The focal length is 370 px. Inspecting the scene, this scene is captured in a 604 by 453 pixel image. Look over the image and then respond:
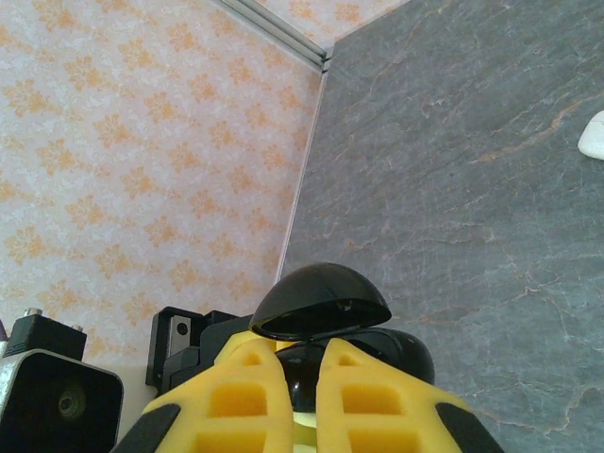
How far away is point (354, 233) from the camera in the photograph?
588 mm

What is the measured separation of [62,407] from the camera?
10.6 centimetres

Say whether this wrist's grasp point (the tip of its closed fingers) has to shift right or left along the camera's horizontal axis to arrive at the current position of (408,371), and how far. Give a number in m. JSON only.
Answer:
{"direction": "right", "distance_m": 0.025}

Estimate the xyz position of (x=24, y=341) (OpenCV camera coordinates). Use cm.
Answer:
(-9.0, 3.8, 11.6)

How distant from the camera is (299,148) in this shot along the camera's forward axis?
0.850 metres

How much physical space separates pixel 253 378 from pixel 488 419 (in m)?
0.388

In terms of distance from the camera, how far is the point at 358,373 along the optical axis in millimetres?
74

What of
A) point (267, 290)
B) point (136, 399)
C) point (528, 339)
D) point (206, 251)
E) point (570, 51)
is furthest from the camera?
point (267, 290)

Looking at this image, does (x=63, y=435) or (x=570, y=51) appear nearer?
(x=63, y=435)

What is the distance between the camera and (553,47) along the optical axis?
0.411 metres

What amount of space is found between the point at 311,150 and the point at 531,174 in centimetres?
43.4

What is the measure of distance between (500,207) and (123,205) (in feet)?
1.902

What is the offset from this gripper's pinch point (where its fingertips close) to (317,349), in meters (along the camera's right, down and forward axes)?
(0.003, 0.002, 0.015)

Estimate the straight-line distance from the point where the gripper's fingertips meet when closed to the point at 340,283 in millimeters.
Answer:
22

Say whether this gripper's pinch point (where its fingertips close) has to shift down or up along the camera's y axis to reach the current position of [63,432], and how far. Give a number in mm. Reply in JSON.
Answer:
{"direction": "down", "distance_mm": 25}

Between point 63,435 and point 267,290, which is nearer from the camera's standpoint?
point 63,435

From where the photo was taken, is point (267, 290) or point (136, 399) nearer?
point (136, 399)

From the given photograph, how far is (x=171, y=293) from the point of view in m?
0.687

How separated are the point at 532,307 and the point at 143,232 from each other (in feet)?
1.954

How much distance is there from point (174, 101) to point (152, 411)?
0.707 m

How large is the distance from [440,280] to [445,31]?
37.1 cm

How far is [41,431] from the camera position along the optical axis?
9.9cm

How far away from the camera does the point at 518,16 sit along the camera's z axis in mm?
455

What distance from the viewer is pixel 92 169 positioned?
607mm

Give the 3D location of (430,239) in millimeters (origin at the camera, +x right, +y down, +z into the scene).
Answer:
(160, 20, 473)

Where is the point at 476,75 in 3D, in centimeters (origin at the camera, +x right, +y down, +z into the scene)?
(22.5, -19.6, 48.3)

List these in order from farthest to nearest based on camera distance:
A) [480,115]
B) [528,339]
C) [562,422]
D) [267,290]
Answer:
[267,290]
[480,115]
[528,339]
[562,422]
